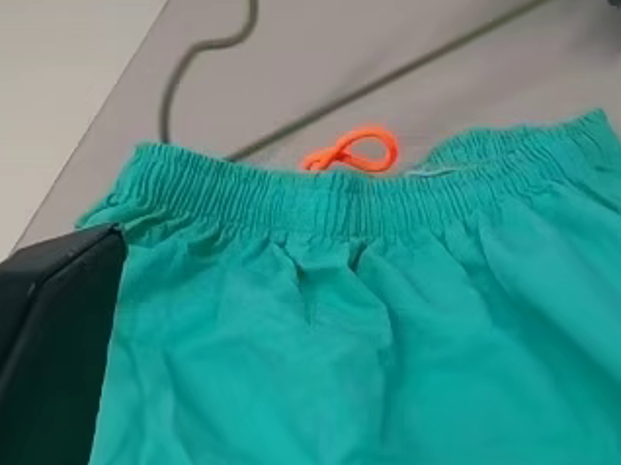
(1) Give the depth of the teal-green fabric shorts at column 403, row 387 relative to the camera. (Unit: metres) Round it. Leave out the unit.
Solution: 0.26
(2) What's the z-distance of the point at column 481, row 395 from the camera, in metres? Round it. Leave out the unit.
Solution: 0.25
(3) am i right that the point at column 362, row 294 is further from camera than the point at column 481, row 32
Solution: no
(4) Quick one: the point at column 114, row 59 nearer the lens than the point at column 512, row 391?
Solution: no
